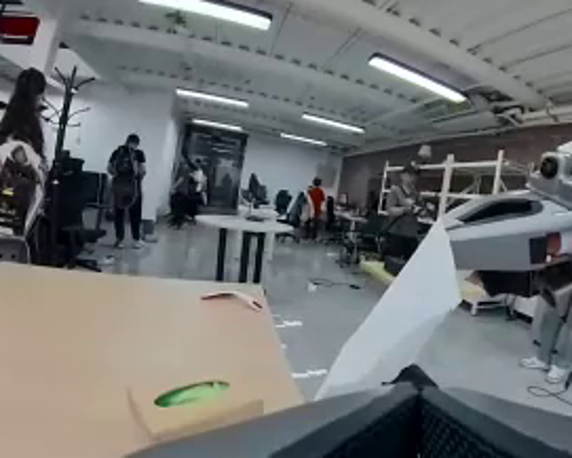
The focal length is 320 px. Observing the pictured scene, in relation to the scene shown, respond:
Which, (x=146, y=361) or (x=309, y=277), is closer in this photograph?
(x=146, y=361)

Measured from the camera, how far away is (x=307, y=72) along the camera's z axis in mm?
4190

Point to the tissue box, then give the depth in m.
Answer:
(197, 397), 0.431 m

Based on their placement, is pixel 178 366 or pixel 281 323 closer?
pixel 178 366

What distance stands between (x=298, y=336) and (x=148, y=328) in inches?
70.10

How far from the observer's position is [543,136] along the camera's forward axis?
2810 millimetres

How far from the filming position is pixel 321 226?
542.1 centimetres

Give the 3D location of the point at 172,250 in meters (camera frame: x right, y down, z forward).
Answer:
(-1.607, 0.287, 4.732)

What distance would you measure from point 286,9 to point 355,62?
46.69 inches

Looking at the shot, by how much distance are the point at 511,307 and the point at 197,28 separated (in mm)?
4973

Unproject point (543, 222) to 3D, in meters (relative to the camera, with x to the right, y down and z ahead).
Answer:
(0.153, -0.005, 0.150)

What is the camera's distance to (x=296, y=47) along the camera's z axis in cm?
363.5

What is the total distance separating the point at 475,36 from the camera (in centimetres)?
225.7

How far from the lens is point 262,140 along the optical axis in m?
5.476

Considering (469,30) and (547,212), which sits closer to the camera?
(547,212)

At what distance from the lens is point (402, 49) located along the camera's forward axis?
2915 mm

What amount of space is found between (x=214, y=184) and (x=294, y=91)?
6.827 feet

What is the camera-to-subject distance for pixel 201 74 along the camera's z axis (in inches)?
203.89
